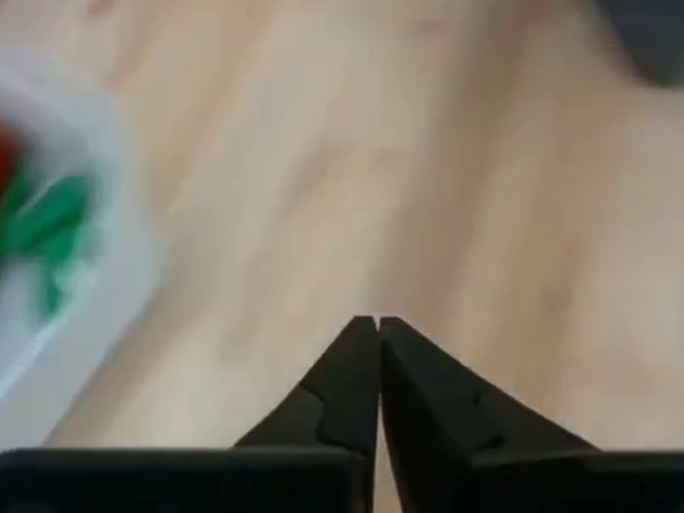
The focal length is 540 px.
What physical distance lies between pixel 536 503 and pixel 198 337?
179 mm

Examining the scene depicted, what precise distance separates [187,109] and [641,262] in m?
0.206

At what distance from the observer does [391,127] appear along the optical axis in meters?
0.241

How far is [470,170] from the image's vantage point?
0.771 feet

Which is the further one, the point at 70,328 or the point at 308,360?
the point at 308,360

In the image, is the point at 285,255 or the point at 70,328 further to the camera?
the point at 285,255

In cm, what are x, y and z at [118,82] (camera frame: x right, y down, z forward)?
(-10.2, -8.0, 24.2)

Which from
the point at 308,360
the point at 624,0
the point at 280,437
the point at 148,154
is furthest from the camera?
the point at 624,0

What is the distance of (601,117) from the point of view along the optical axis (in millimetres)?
246

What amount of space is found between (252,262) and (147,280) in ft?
0.138

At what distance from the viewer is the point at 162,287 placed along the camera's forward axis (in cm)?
21.1

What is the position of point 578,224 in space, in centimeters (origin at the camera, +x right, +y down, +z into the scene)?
(10.0, -1.4, 22.9)

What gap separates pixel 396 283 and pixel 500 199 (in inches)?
2.34

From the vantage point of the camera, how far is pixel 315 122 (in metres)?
0.240

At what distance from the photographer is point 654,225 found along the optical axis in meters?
0.230

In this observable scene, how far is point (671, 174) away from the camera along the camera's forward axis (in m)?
0.239

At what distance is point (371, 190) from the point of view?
0.755ft

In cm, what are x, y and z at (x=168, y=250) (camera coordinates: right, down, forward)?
(-7.0, -0.2, 21.8)

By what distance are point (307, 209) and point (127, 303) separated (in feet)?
0.266

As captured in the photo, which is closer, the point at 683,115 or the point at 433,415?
the point at 433,415

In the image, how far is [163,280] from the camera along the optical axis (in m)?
0.212

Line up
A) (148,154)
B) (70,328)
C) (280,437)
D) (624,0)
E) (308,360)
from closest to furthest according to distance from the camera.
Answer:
(280,437), (70,328), (308,360), (148,154), (624,0)

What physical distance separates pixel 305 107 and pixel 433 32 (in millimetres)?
75
